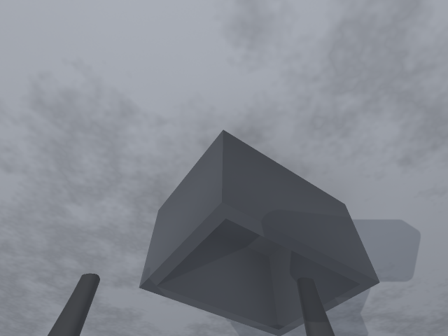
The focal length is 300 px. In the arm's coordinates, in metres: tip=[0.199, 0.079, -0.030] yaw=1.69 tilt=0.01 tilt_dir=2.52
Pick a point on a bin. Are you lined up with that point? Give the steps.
Bin: pixel (244, 257)
Going straight down, the gripper lands at: (201, 242)
Offset right in the image ≈ 0.026 m
Offset up in the image ≈ -0.073 m
Image right, in the arm's axes = (cos(yaw), sin(yaw)) = (cos(1.69), sin(1.69)) = (-0.119, 0.993)
Image up, in the arm's axes = (-sin(yaw), cos(yaw)) = (-0.993, -0.119)
Move = offset right · image right + offset up · image up = 0.026 · (-0.119, 0.993) + (-0.073) · (-0.993, -0.119) = (0.069, 0.035) m
Goal = tip + move = (0.199, 0.079) + (0.069, 0.035) = (0.268, 0.114) m
Distance to move = √(0.069² + 0.035²) = 0.077 m
Lined up (within 0.02 m)? 0.077 ≥ 0.02, so no
